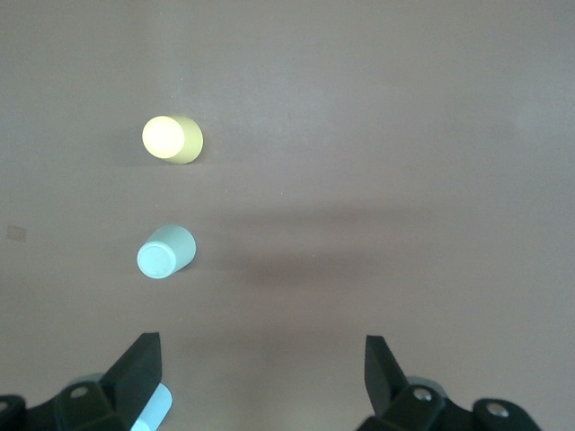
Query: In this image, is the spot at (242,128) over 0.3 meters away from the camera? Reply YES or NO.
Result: YES
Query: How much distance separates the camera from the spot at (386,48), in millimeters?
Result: Maybe 536 millimeters.
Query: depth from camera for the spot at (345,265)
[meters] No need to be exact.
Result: Roughly 0.59 meters.
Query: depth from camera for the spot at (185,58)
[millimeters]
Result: Approximately 533 millimeters.
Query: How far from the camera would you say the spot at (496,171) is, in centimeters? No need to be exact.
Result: It's 57 centimeters away.
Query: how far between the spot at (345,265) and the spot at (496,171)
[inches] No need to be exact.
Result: Looks like 12 inches.
